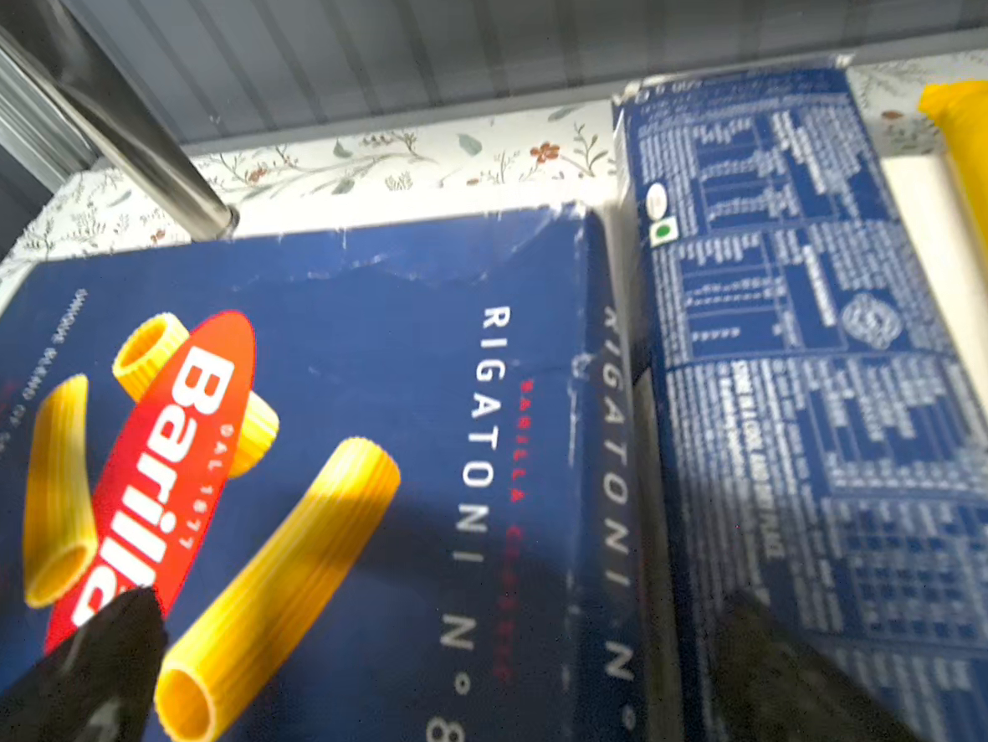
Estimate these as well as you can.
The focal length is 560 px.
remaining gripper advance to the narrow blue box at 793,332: 6.2 centimetres.
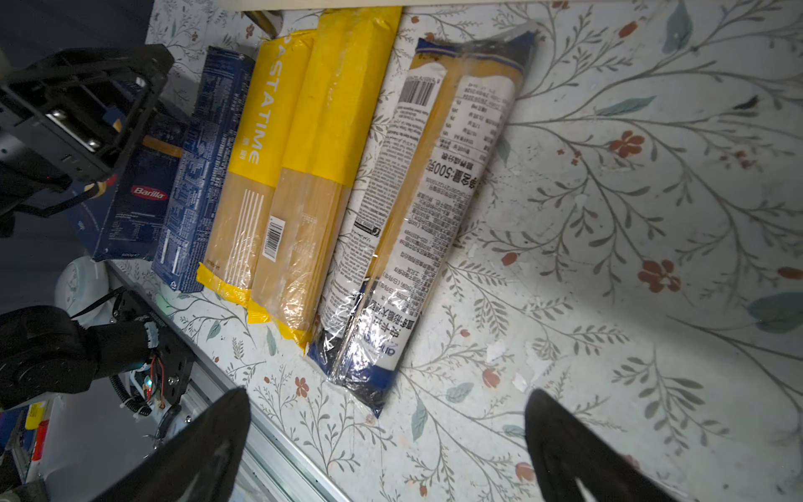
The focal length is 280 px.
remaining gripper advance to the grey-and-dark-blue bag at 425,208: 13.3 centimetres.
